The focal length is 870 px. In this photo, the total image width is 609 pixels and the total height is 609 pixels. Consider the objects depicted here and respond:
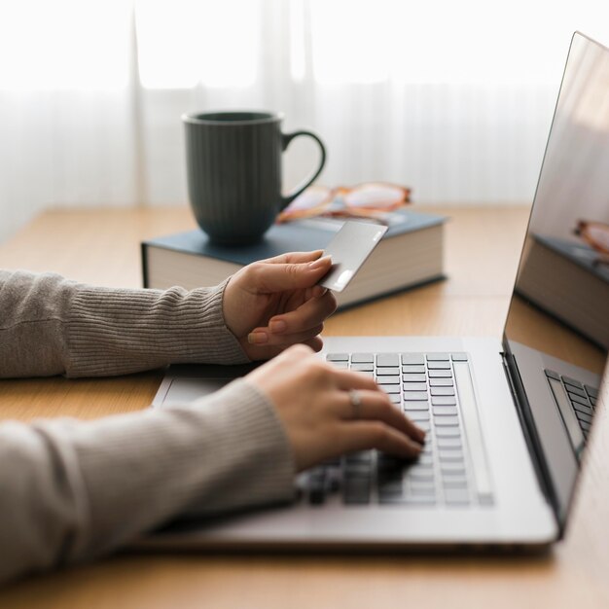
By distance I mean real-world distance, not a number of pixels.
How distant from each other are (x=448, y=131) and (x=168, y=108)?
0.55 meters

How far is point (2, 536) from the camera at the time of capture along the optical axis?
1.58 ft

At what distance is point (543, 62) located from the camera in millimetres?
1628

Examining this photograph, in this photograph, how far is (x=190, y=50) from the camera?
5.43ft

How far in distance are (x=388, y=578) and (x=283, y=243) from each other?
603 millimetres

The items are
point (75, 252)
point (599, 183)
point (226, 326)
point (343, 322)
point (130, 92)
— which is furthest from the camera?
point (130, 92)

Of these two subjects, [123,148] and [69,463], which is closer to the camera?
[69,463]

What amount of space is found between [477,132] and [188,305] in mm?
1026

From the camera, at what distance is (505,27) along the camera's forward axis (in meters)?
1.61

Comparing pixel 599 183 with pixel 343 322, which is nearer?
pixel 599 183

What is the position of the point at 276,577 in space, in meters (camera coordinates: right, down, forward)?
(-0.02, 0.16, 0.51)

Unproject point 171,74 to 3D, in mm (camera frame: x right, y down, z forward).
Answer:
(-255, -441, 1666)

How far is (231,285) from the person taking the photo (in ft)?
2.68

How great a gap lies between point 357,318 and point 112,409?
334 millimetres

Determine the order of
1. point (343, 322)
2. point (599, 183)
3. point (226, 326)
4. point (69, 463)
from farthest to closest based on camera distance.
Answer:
1. point (343, 322)
2. point (226, 326)
3. point (599, 183)
4. point (69, 463)

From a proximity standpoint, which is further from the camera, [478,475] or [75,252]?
[75,252]

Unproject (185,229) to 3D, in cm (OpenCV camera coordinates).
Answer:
(-19, -12, 141)

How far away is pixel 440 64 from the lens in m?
1.65

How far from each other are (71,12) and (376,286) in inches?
37.2

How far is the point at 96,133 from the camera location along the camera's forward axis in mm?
1690

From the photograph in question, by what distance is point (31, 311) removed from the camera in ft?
2.67

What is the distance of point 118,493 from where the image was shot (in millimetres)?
505

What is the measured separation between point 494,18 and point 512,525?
1289 mm
